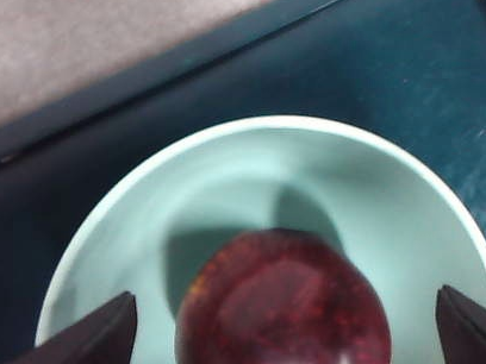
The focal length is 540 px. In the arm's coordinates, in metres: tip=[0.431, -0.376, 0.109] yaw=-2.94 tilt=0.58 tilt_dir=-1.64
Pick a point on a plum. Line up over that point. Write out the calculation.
Plum: pixel (285, 338)
Where the gripper would land: (280, 301)
Offset right in the picture ≈ 0.001 m
Offset up in the picture ≈ -0.008 m
Picture right, in the arm's axes = (cos(yaw), sin(yaw)) = (cos(-2.94), sin(-2.94)) = (-0.980, -0.200)
Picture up, in the arm's axes = (-sin(yaw), cos(yaw)) = (0.200, -0.980)
Move = offset right × picture right + offset up × picture up = 0.001 × (-0.980, -0.200) + (-0.008) × (0.200, -0.980) = (-0.003, 0.008) m
Target = tip + move = (0.431, -0.376) + (-0.003, 0.008) = (0.428, -0.368) m
Distance to move = √((-0.003)² + 0.008²) = 0.009 m
Lined up to begin with (within 0.02 m)? 0.009 < 0.02, so yes
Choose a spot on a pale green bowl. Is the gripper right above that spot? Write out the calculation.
Pale green bowl: pixel (422, 211)
Where the gripper would land: (280, 301)
Offset right in the picture ≈ 0.045 m
Offset up in the picture ≈ 0.026 m
Picture right, in the arm's axes = (cos(yaw), sin(yaw)) = (cos(-2.94), sin(-2.94)) = (-0.980, -0.200)
Picture up, in the arm's axes = (-sin(yaw), cos(yaw)) = (0.200, -0.980)
Move = offset right × picture right + offset up × picture up = 0.045 × (-0.980, -0.200) + 0.026 × (0.200, -0.980) = (-0.039, -0.034) m
Target = tip + move = (0.431, -0.376) + (-0.039, -0.034) = (0.392, -0.410) m
Distance to move = √((-0.039)² + (-0.034)²) = 0.052 m
Lined up (within 0.02 m)? 0.052 ≥ 0.02, so no
